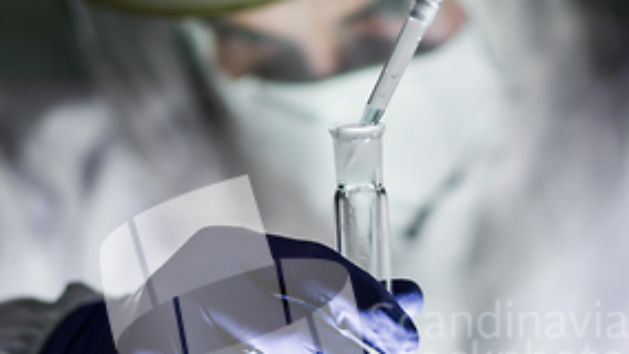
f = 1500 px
* **distance between the spot at <151, 160> and the white face mask seen at <413, 138>:** 0.136 m.
* **distance between the spot at <499, 91> and the spot at <508, 173>:** 0.041 m.
* **distant one of the spot at <499, 91>, the spot at <218, 337>:** The spot at <499, 91>.
* **depth to the white face mask:** 0.759 m.
* **sensor-to-spot at <508, 173> distance:** 0.756 m.
